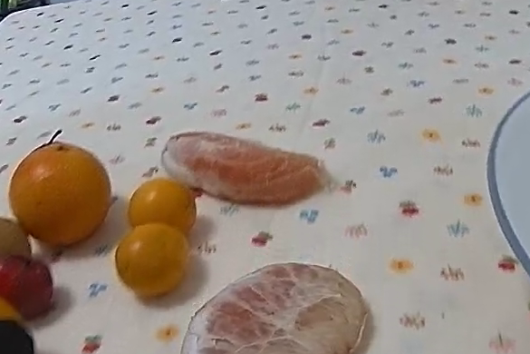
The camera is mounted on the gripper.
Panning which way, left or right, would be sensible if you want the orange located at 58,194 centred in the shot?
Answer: left
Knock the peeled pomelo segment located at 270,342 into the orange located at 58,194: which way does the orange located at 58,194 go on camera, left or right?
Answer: left
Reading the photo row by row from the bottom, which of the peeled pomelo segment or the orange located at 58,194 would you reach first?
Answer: the peeled pomelo segment
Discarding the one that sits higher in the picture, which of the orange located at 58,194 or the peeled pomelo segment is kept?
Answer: the peeled pomelo segment
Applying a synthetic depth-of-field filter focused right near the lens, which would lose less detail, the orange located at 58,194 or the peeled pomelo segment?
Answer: the peeled pomelo segment
